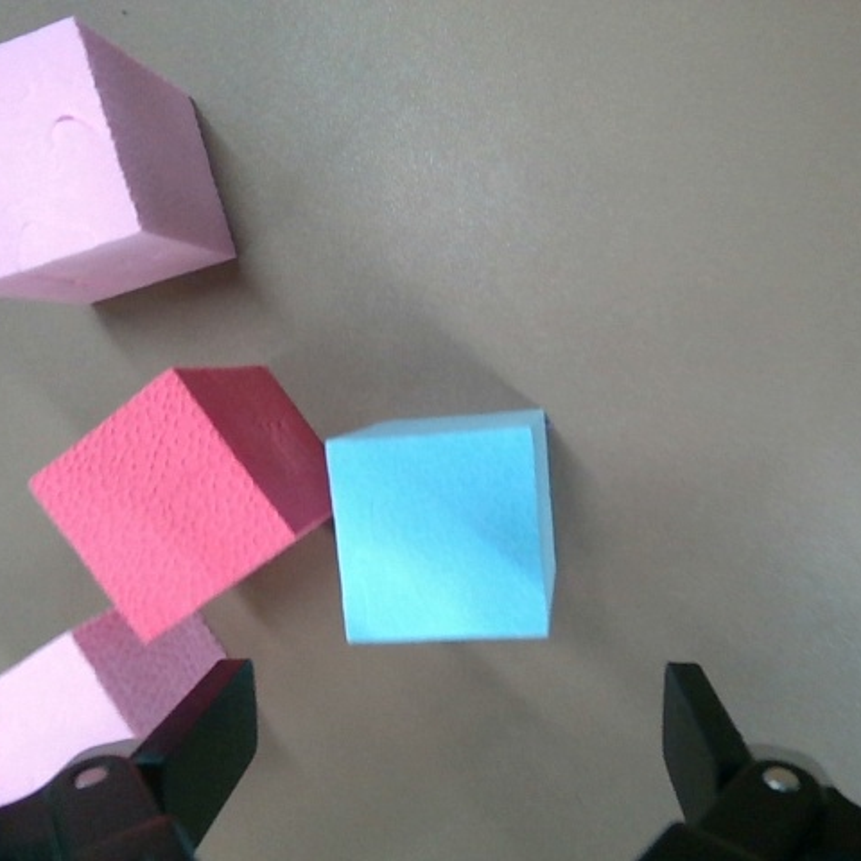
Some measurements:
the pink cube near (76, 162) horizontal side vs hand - left
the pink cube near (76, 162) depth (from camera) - 8 in
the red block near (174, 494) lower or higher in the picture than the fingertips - higher
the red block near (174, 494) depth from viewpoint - 8 in
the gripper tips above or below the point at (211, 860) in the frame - above
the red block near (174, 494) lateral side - left
